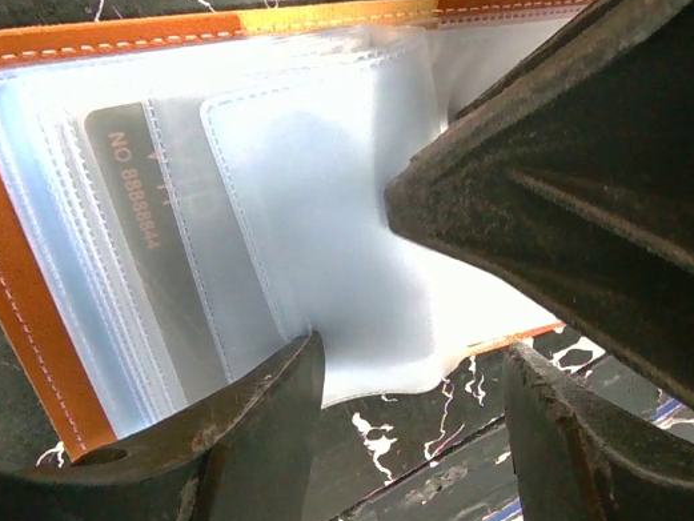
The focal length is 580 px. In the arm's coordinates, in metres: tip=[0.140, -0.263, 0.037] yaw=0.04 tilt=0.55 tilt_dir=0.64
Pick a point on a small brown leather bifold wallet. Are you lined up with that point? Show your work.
Small brown leather bifold wallet: at (163, 156)
Spot straight below the gripper: (382, 311)
Gap right in the image ≈ -0.046 m
Gap up in the image ≈ 0.054 m
Image right, in the arm's axes = (cos(yaw), sin(yaw)) = (cos(0.04), sin(0.04)) = (0.999, 0.040)
Image up, in the arm's axes = (-sin(yaw), cos(yaw)) = (-0.040, 0.999)
Move = gap right × image right + gap up × image up = -0.046 × (0.999, 0.040) + 0.054 × (-0.040, 0.999) = (-0.048, 0.052) m
Goal = tip + move = (0.140, -0.263) + (-0.048, 0.052) = (0.092, -0.211) m
Length of the move = √((-0.048)² + 0.052²) = 0.071 m
Lined up (within 0.02 m)? 0.071 ≥ 0.02, so no
